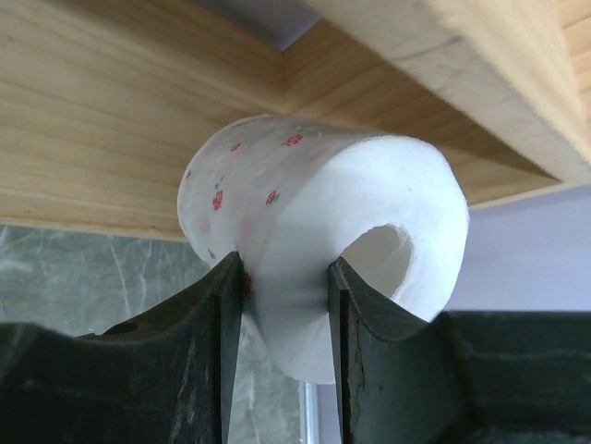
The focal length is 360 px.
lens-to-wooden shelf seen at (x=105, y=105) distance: 232 millimeters
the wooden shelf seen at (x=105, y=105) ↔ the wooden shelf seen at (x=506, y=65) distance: 230 millimeters
